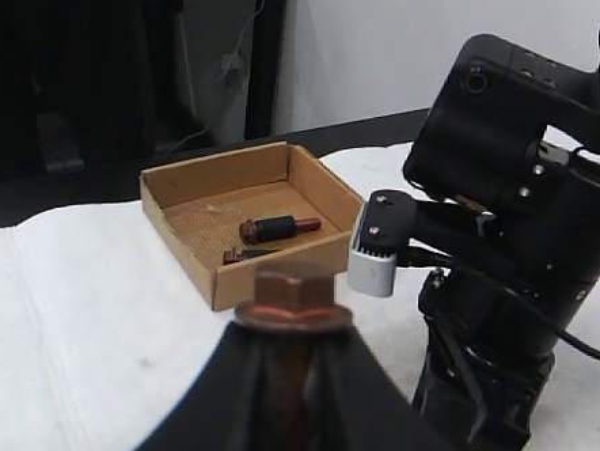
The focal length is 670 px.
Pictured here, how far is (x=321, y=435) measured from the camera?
0.345ft

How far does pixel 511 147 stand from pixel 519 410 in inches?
5.13

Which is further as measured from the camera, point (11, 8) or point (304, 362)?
point (11, 8)

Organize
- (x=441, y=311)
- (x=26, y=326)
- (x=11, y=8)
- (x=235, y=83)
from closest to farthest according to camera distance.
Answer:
(x=441, y=311)
(x=26, y=326)
(x=11, y=8)
(x=235, y=83)

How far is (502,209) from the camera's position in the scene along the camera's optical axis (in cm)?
32.0

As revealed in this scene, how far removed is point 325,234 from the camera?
1.936ft

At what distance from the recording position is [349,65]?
131.9cm

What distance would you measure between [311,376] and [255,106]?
1584 mm

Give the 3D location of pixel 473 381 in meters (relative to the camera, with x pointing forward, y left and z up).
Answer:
(0.333, -0.083, -0.074)

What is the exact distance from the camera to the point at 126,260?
21.09 inches

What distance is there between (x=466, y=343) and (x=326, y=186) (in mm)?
292

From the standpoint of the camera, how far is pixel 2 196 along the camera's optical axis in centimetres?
59.7

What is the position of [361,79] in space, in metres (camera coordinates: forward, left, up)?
(1.294, -0.120, 0.284)

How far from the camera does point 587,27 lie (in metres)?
0.836

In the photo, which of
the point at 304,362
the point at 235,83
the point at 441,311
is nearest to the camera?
the point at 304,362

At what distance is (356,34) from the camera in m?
1.272

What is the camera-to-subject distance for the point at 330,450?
96 millimetres

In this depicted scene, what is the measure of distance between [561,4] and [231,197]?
1.730 feet

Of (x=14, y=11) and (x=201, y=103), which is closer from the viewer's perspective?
(x=14, y=11)

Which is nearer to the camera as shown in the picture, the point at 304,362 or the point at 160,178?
the point at 304,362

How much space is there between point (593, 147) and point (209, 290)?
0.281m

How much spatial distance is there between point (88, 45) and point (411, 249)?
2.267 feet

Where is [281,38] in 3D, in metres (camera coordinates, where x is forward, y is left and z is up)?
(1.543, 0.043, 0.437)
